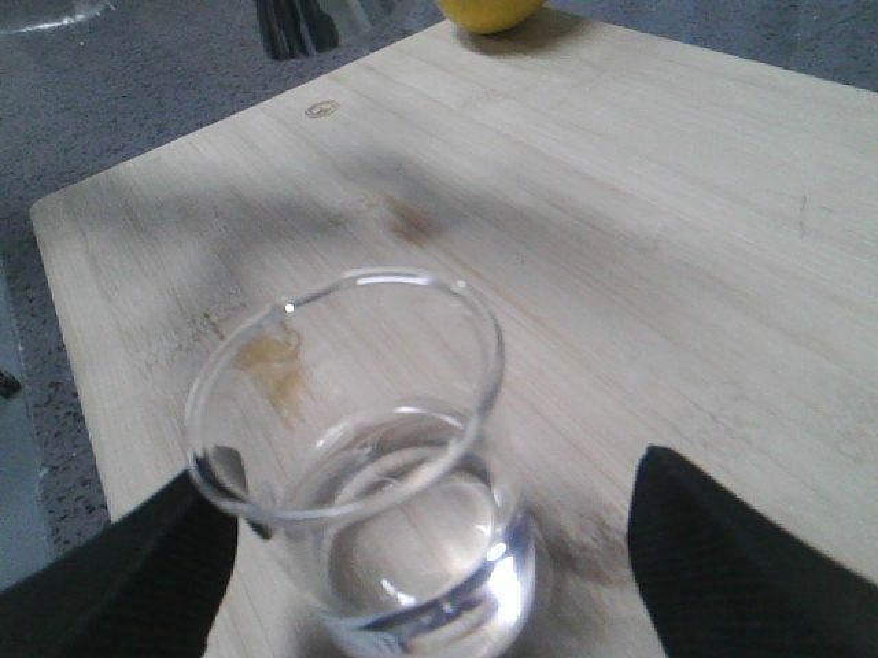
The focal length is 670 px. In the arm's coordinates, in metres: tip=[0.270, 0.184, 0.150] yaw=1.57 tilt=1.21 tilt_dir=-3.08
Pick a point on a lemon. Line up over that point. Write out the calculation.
Lemon: at (489, 21)
Where the gripper would land: (469, 560)
Gap right in the image: about 0.026 m
Gap up in the image: about 0.268 m
Image right, in the arm's axes = (cos(yaw), sin(yaw)) = (cos(1.57), sin(1.57)) = (0.001, 1.000)
Image up, in the arm's axes = (-sin(yaw), cos(yaw)) = (-1.000, 0.001)
Move = gap right * image right + gap up * image up = 0.026 * (0.001, 1.000) + 0.268 * (-1.000, 0.001) = (-0.268, 0.026) m
Target = tip + move = (0.270, 0.184) + (-0.268, 0.026) = (0.002, 0.210) m
Distance to move = sqrt((-0.268)^2 + 0.026^2) = 0.269 m
Lined up before the move (within 0.02 m)? 0.269 >= 0.02, so no
